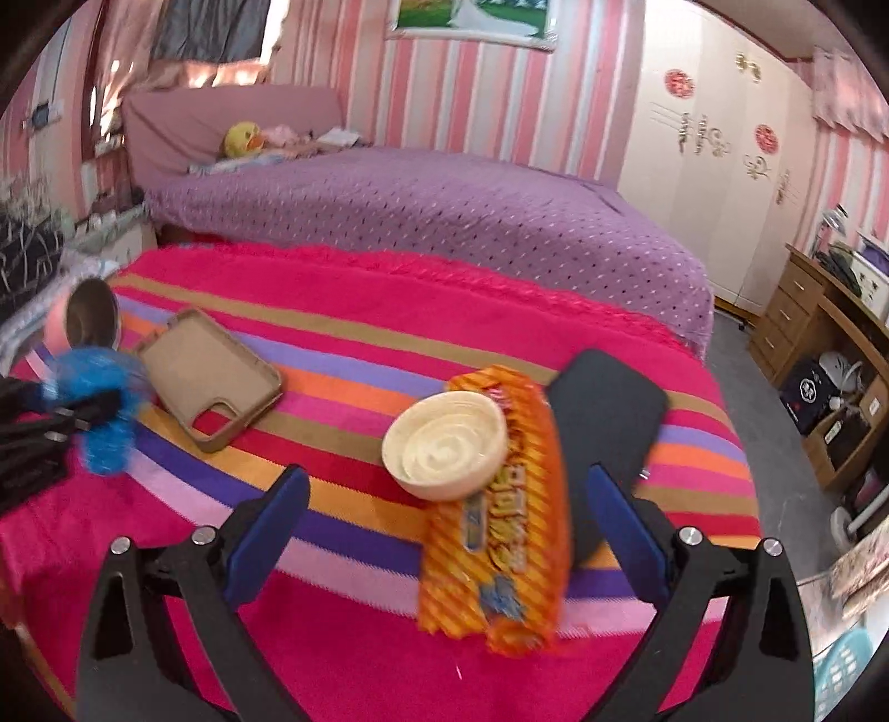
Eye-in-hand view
<question>Would a robot be mistaken if it reported that the black phone appears right of the white lid in the camera image?</question>
<answer>no</answer>
<question>Would tapping the black phone from the right move it closer to the middle of the image?</question>
<answer>yes</answer>
<question>Does reaching the orange wrapper with the camera take a longer move than reaching the black phone?</question>
<answer>no</answer>
<question>A robot reported the black phone as the more distant object compared with the orange wrapper. Was that report accurate?</question>
<answer>yes</answer>
<question>Sweeping your gaze down the frame from its upper edge, which would you notice first, the black phone or the orange wrapper?</question>
<answer>the black phone</answer>
